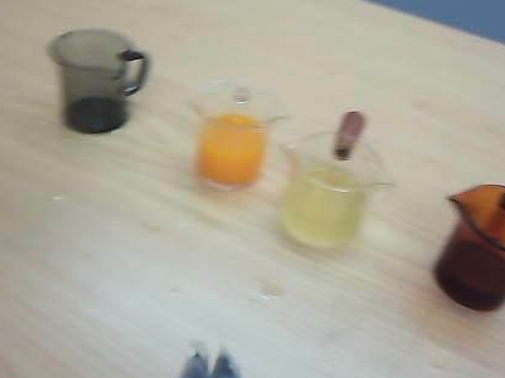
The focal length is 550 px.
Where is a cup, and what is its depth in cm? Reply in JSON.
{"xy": [93, 58], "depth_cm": 42.7}
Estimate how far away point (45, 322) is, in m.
0.306
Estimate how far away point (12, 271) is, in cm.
32.8
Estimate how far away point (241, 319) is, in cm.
32.5
